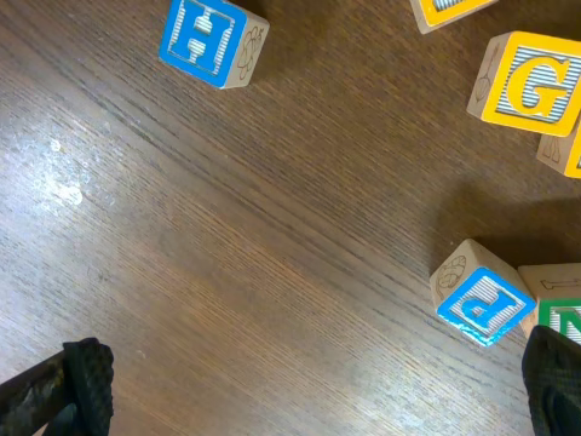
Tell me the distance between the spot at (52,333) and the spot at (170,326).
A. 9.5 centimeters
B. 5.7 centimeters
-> A.
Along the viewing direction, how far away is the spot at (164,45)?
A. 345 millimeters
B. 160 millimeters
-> B.
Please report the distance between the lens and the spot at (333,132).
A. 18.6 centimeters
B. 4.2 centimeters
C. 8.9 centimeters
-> A.
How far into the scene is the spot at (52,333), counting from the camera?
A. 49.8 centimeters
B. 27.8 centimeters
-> B.
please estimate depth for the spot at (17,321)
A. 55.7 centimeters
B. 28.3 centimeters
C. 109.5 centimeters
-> B.
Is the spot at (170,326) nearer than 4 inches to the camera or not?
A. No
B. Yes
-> A.
